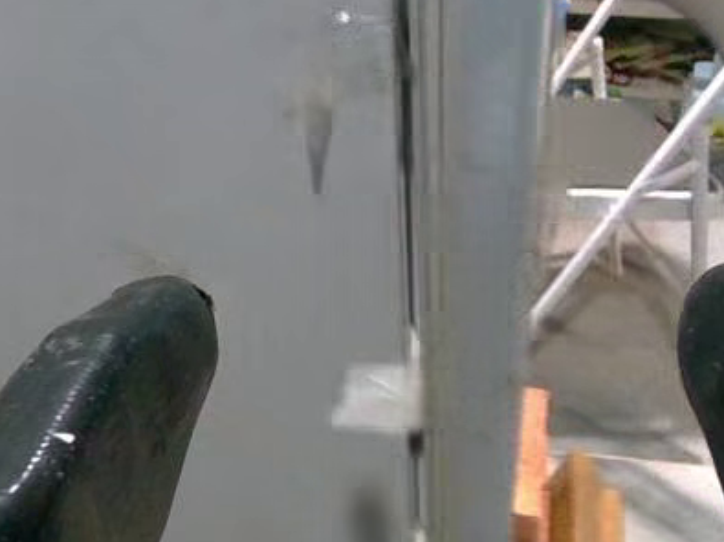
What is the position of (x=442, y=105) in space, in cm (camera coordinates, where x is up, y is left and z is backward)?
(4.9, -2.4, -22.0)

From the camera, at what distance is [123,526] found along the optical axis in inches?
2.85

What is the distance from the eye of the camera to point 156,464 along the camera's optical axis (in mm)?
81

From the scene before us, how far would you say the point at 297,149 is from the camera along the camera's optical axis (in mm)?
224

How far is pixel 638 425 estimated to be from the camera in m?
1.14

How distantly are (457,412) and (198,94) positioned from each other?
0.15 meters

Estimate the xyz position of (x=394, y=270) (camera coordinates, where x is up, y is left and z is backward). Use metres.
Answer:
(0.000, -0.011, -0.248)

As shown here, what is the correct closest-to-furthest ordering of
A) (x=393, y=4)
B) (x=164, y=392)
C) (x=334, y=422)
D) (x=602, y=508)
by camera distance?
1. (x=164, y=392)
2. (x=393, y=4)
3. (x=334, y=422)
4. (x=602, y=508)

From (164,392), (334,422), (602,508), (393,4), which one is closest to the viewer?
(164,392)

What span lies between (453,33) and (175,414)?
157mm

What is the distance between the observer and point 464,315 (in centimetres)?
26.4

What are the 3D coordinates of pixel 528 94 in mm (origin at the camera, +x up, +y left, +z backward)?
(53, -50, -222)

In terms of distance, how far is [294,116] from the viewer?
0.22 metres

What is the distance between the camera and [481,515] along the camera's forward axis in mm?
325

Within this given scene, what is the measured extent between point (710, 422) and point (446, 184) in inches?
5.98

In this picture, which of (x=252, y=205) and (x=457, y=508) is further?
(x=457, y=508)

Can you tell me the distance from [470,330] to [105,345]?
0.20 meters

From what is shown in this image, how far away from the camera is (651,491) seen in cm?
102.4

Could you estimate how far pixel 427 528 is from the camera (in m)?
0.32

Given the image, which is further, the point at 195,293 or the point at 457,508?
the point at 457,508

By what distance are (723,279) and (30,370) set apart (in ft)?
0.27

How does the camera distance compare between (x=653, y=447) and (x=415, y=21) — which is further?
(x=653, y=447)

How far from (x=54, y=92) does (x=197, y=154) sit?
44mm
